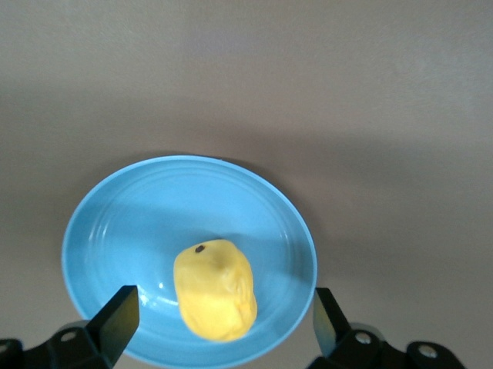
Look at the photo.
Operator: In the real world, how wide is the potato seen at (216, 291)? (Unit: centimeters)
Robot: Something like 5.7 centimeters.
